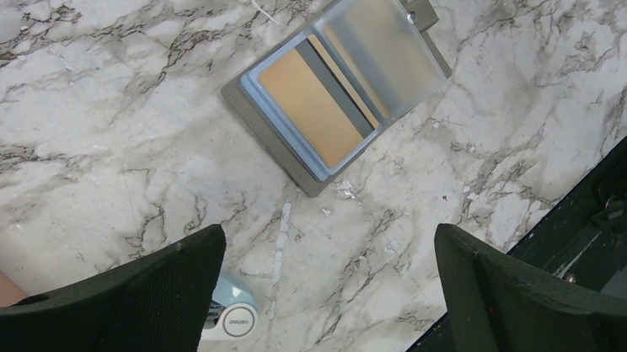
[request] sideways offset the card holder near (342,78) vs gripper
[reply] Right by 0.2 in
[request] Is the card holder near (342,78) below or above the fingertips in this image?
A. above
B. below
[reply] A
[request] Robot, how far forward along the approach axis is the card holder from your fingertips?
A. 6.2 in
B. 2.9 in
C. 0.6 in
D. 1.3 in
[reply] A
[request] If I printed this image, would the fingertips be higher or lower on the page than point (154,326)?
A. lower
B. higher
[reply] B
